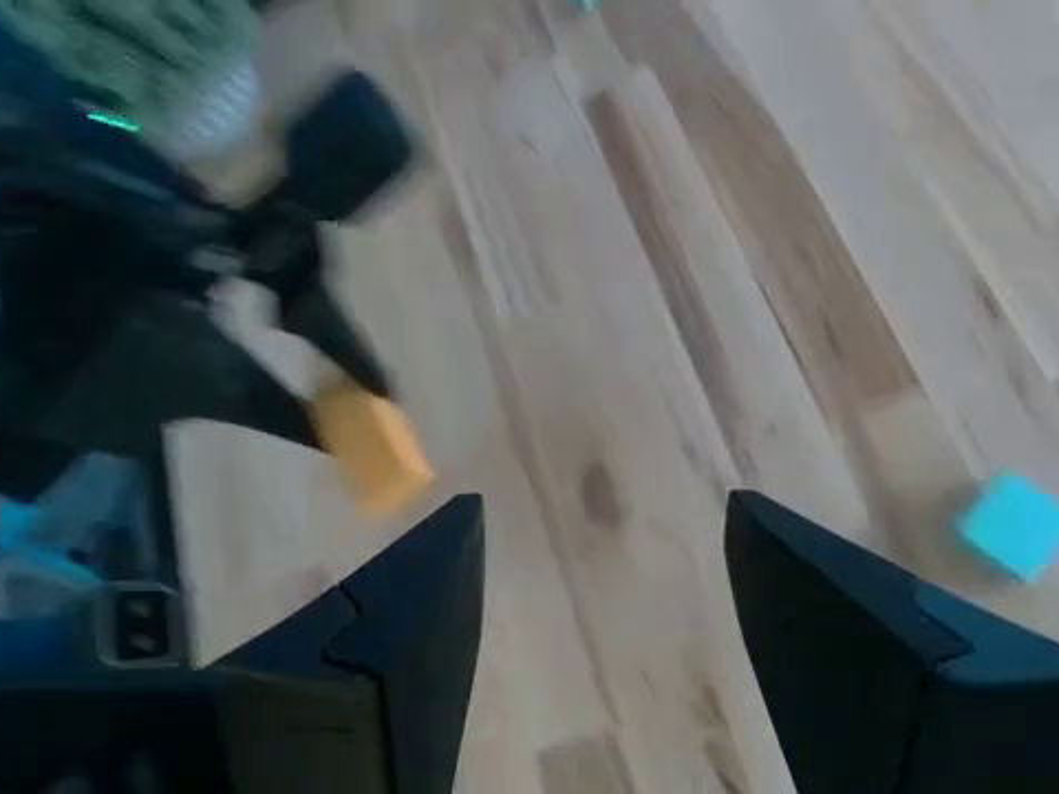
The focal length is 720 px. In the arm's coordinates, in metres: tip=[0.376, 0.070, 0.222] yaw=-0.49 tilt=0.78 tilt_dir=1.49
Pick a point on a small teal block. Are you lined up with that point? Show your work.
Small teal block: at (1020, 526)
Going straight down, the gripper lands at: (764, 607)
Offset right in the picture ≈ 0.097 m
Offset up in the picture ≈ 0.024 m
Picture right, in the arm's axes = (cos(yaw), sin(yaw)) = (cos(-0.49), sin(-0.49)) = (0.882, -0.471)
Picture up, in the arm's axes = (-sin(yaw), cos(yaw)) = (0.471, 0.882)
Move = offset right × picture right + offset up × picture up = 0.097 × (0.882, -0.471) + 0.024 × (0.471, 0.882) = (0.097, -0.025) m
New position = tip + move = (0.376, 0.070) + (0.097, -0.025) = (0.473, 0.045) m
Distance to move = √(0.097² + (-0.025)²) = 0.100 m
Lined up (within 0.02 m)? 0.100 ≥ 0.02, so no
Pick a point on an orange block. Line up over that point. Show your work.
Orange block: at (362, 426)
Going straight down, the gripper lands at: (764, 607)
Offset right in the picture ≈ -0.136 m
Offset up in the picture ≈ 0.066 m
Picture right, in the arm's axes = (cos(yaw), sin(yaw)) = (cos(-0.49), sin(-0.49)) = (0.882, -0.471)
Picture up, in the arm's axes = (-sin(yaw), cos(yaw)) = (0.471, 0.882)
Move = offset right × picture right + offset up × picture up = -0.136 × (0.882, -0.471) + 0.066 × (0.471, 0.882) = (-0.089, 0.122) m
New position = tip + move = (0.376, 0.070) + (-0.089, 0.122) = (0.287, 0.192) m
Distance to move = √((-0.089)² + 0.122²) = 0.151 m
Lined up to begin with (within 0.02 m)? 0.151 ≥ 0.02, so no
